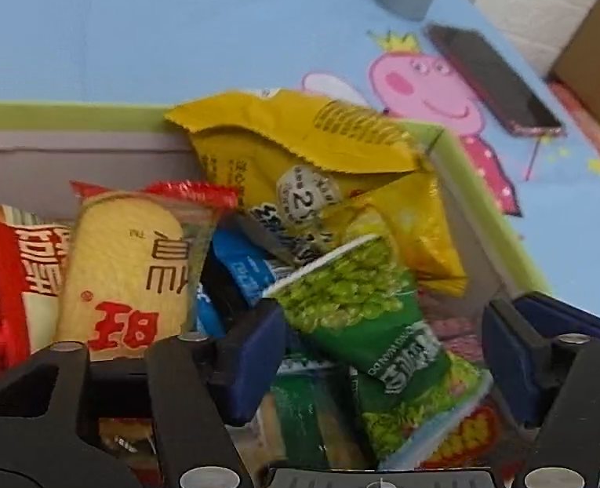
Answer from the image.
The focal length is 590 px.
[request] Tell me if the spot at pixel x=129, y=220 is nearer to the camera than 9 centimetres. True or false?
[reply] False.
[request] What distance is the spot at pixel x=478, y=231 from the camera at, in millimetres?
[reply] 244 millimetres.
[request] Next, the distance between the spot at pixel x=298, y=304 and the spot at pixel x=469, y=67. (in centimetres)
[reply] 40.9 centimetres.
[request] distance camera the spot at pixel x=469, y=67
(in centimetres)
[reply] 51.1 centimetres.
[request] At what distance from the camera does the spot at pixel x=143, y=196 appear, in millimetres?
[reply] 180 millimetres.
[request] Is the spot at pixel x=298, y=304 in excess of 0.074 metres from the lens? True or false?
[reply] True.
